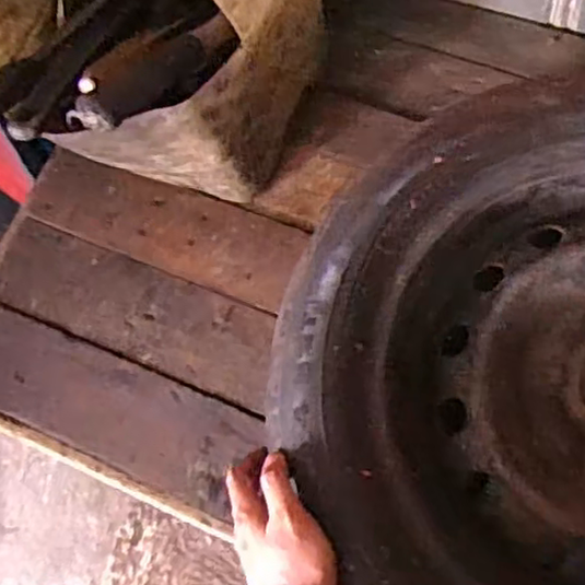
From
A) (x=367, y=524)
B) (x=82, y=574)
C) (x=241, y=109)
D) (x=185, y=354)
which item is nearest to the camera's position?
(x=367, y=524)

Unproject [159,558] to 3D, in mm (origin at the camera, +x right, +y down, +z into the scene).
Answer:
(-224, 457, 1385)

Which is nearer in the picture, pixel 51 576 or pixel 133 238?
pixel 133 238

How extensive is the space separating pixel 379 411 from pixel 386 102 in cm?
43.4

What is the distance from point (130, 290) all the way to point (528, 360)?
0.440m

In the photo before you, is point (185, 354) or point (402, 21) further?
point (402, 21)

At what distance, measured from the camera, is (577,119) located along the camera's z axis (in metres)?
0.590

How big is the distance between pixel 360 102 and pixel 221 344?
0.323 m

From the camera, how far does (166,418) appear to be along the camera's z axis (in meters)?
0.772

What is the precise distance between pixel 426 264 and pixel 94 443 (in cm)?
39.7

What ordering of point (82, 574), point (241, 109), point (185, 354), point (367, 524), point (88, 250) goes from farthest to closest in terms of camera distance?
point (82, 574), point (88, 250), point (185, 354), point (241, 109), point (367, 524)

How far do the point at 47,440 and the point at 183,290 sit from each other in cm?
19.6

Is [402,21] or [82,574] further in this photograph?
[82,574]

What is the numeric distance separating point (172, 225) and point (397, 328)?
35.1 centimetres

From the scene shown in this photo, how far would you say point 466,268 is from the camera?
605 mm

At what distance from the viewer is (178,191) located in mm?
861

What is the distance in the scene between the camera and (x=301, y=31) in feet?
2.548

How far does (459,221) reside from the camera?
602 millimetres

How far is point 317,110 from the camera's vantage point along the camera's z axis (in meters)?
0.853

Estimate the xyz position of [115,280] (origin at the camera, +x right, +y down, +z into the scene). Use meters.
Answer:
(-0.188, -0.015, 0.846)

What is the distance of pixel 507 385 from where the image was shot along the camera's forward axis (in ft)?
1.923

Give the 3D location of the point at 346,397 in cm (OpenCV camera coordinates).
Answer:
(4.1, 7.7, 56.4)

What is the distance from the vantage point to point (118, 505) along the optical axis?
151.2 centimetres
